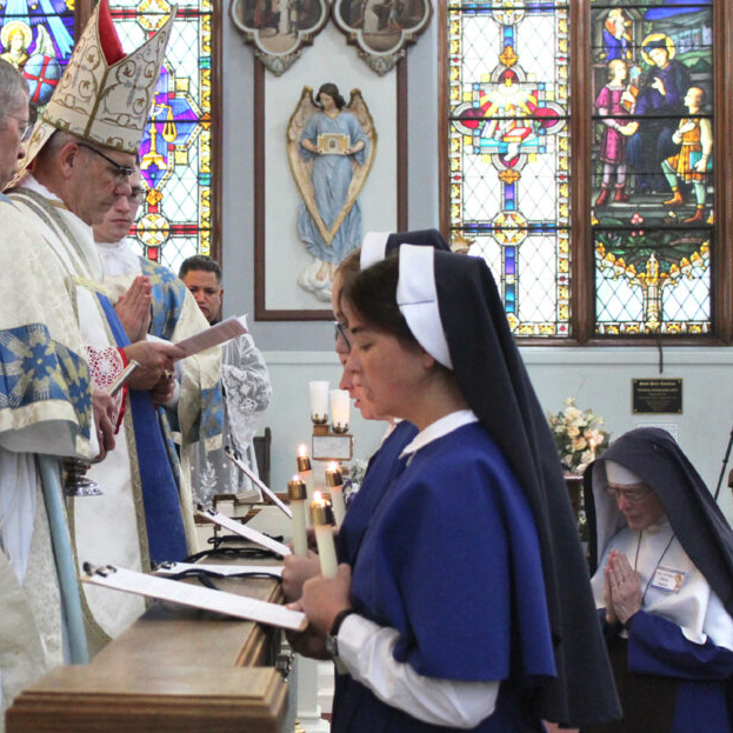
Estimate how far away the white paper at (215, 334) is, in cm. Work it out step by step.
Edges: (180, 352), (246, 321)
True size ≈ 18.8 cm
Apparent size = √((246 − 180)² + (352 − 321)²) = 73 px
Focal length ≈ 1160 px
Distance = focal length × true size ÷ apparent size = 1160 × 18.8 ÷ 73 = 298.7 cm
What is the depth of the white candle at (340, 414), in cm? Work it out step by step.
Edges: (340, 389), (340, 433)
True size ≈ 19.3 cm
Apparent size = 433 − 389 = 44 px
Distance = focal length × true size ÷ apparent size = 1160 × 19.3 ÷ 44 = 508.8 cm
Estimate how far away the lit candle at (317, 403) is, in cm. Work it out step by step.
Edges: (319, 380), (319, 425)
True size ≈ 20.0 cm
Apparent size = 425 − 380 = 45 px
Distance = focal length × true size ÷ apparent size = 1160 × 20.0 ÷ 45 = 515.6 cm
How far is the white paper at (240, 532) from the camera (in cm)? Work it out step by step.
Edges: (199, 510), (290, 554)
True size ≈ 23.0 cm
Apparent size = √((290 − 199)² + (554 − 510)²) = 101 px
Distance = focal length × true size ÷ apparent size = 1160 × 23.0 ÷ 101 = 264.2 cm
